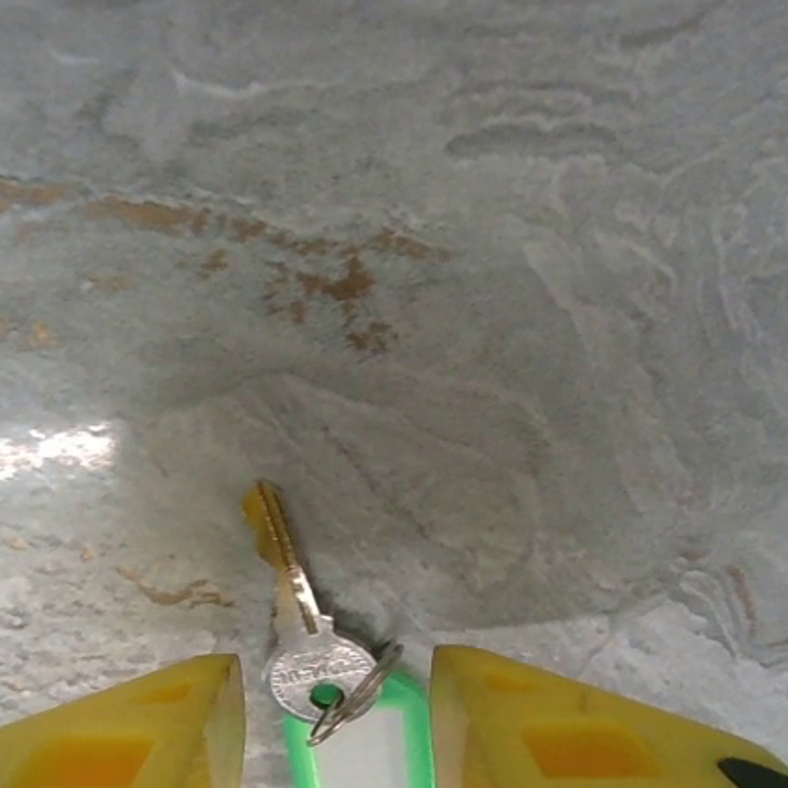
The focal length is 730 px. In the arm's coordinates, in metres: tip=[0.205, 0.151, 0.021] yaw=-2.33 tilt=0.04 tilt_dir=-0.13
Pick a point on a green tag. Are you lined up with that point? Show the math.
Green tag: at (366, 783)
Going straight down, the gripper lands at: (339, 636)
Gap right in the picture ≈ 0.003 m
Gap up in the picture ≈ -0.031 m
Picture right, in the arm's axes = (cos(yaw), sin(yaw)) = (cos(-2.33), sin(-2.33)) = (-0.688, -0.725)
Picture up, in the arm's axes = (-sin(yaw), cos(yaw)) = (0.725, -0.688)
Move = gap right × picture right + gap up × picture up = 0.003 × (-0.688, -0.725) + (-0.031) × (0.725, -0.688) = (-0.025, 0.019) m
Target = tip + move = (0.205, 0.151) + (-0.025, 0.019) = (0.180, 0.170) m
Length of the move = √((-0.025)² + 0.019²) = 0.031 m
Lined up (within 0.02 m)? 0.031 ≥ 0.02, so no
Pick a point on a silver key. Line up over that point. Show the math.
Silver key: at (295, 605)
Going straight down, the gripper lands at: (339, 636)
Gap right in the picture ≈ -0.006 m
Gap up in the picture ≈ 0.005 m
Picture right, in the arm's axes = (cos(yaw), sin(yaw)) = (cos(-2.33), sin(-2.33)) = (-0.688, -0.725)
Picture up, in the arm's axes = (-sin(yaw), cos(yaw)) = (0.725, -0.688)
Move = gap right × picture right + gap up × picture up = -0.006 × (-0.688, -0.725) + 0.005 × (0.725, -0.688) = (0.008, 0.001) m
Target = tip + move = (0.205, 0.151) + (0.008, 0.001) = (0.213, 0.152) m
Length of the move = √(0.008² + 0.001²) = 0.008 m
Lined up to begin with (within 0.02 m)? 0.008 < 0.02, so yes
